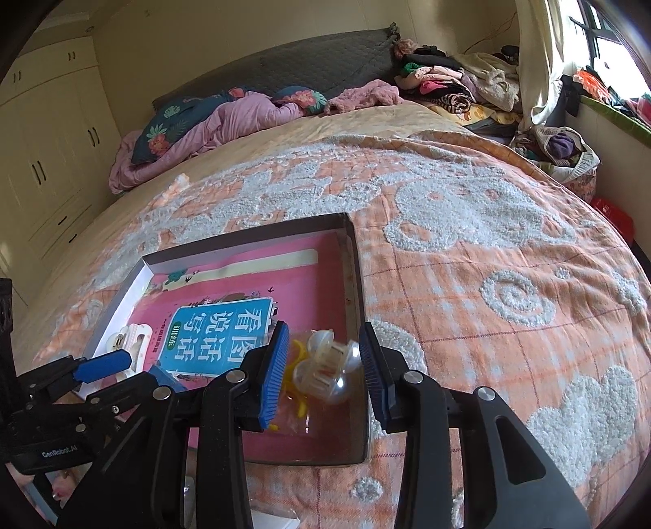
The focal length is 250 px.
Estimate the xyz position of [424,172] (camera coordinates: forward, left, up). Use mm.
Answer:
(391, -178, 167)

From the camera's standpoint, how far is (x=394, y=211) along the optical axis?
31.1 cm

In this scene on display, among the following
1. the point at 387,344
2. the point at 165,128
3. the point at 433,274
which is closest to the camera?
the point at 387,344

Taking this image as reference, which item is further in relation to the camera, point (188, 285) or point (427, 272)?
point (188, 285)

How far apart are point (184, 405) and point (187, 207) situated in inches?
21.62

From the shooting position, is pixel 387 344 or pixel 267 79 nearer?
pixel 387 344

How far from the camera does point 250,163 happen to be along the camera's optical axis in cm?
65.0

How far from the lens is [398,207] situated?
315 millimetres

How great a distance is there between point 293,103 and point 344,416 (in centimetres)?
148.6

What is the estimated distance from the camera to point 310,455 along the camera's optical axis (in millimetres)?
124

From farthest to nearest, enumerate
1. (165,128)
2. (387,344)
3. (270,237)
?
(165,128) > (270,237) > (387,344)

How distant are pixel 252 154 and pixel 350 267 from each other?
0.705m

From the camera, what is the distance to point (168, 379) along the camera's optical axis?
0.514 feet

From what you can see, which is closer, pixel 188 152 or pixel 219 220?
pixel 219 220

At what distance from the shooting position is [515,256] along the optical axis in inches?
7.99

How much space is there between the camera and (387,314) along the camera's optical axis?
0.637 ft

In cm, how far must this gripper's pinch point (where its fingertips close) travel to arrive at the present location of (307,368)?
3.1

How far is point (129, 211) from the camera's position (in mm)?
772

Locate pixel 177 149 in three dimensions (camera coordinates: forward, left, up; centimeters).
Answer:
(117.3, 86.2, 69.6)

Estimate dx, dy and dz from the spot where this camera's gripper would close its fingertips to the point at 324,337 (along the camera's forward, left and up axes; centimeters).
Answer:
(2.6, 0.1, -0.8)

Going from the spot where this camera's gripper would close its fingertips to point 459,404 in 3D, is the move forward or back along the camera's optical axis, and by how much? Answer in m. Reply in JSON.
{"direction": "back", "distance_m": 0.066}

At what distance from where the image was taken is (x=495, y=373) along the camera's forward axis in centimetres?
13.0

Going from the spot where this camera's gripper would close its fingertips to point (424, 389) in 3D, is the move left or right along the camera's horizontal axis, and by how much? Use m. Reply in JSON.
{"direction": "right", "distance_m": 0.030}

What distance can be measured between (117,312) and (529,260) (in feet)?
1.599

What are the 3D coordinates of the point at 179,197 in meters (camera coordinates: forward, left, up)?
(0.596, 0.402, 0.194)

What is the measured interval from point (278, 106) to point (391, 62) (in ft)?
3.139

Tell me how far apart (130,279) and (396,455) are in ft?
1.201
